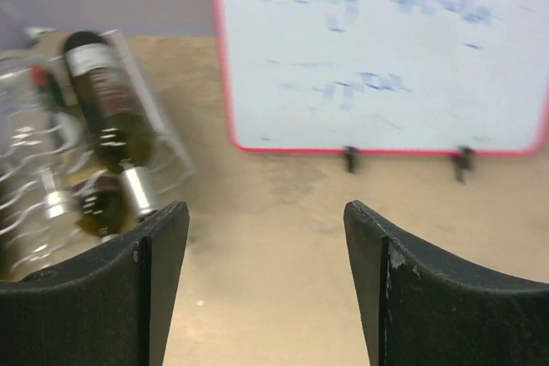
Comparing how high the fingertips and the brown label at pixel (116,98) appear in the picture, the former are lower.
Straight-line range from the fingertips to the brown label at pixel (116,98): 33.9 cm.
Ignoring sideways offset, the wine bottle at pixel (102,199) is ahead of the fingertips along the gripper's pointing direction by 19.3 cm.
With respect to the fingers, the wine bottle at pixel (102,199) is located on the left.
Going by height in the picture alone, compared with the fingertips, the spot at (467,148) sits higher.
